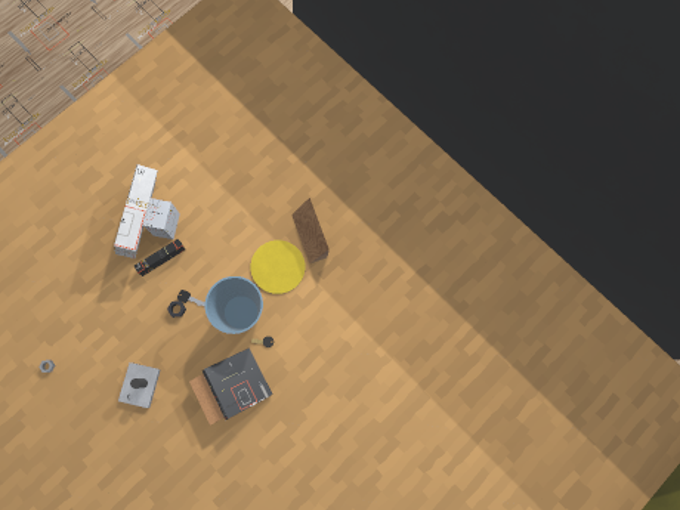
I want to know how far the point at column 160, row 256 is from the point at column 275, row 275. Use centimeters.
19.6
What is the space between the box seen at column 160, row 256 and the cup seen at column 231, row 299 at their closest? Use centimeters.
11.2
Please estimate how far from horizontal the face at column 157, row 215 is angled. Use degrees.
0
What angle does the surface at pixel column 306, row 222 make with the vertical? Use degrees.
29
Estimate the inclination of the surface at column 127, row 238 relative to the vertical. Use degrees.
72
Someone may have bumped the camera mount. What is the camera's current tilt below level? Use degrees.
76
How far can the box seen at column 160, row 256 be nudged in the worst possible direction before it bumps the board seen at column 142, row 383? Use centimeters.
14.5
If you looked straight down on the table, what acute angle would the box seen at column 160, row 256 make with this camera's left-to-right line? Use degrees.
34
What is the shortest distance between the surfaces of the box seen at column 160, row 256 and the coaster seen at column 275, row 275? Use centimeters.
11.6
